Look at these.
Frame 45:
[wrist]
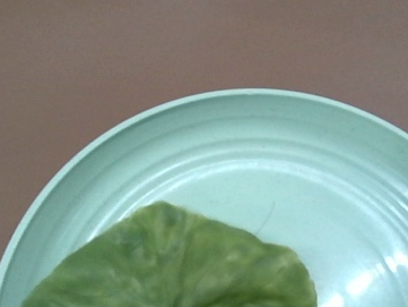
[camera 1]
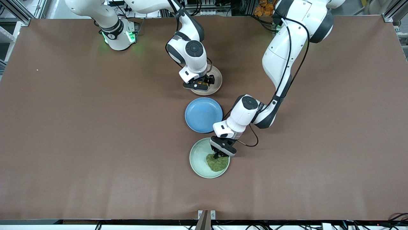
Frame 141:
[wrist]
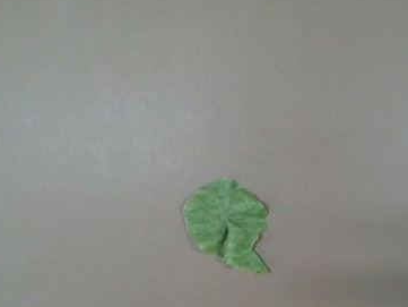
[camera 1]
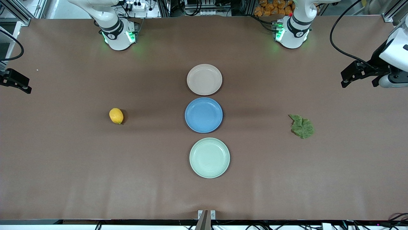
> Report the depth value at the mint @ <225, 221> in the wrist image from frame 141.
The mint @ <225, 221> in the wrist image from frame 141 is at a depth of 608 mm.
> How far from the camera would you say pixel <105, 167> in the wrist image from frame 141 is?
The distance between the lens and pixel <105, 167> in the wrist image from frame 141 is 638 mm.
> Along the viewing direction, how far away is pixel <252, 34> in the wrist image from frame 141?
Pixel <252, 34> in the wrist image from frame 141 lies at roughly 619 mm from the camera.
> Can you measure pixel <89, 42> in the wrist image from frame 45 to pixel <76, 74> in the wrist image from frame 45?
Going straight from pixel <89, 42> in the wrist image from frame 45 to pixel <76, 74> in the wrist image from frame 45 covers 24 mm.
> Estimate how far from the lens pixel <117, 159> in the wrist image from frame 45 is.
The scene depth at pixel <117, 159> in the wrist image from frame 45 is 191 mm.
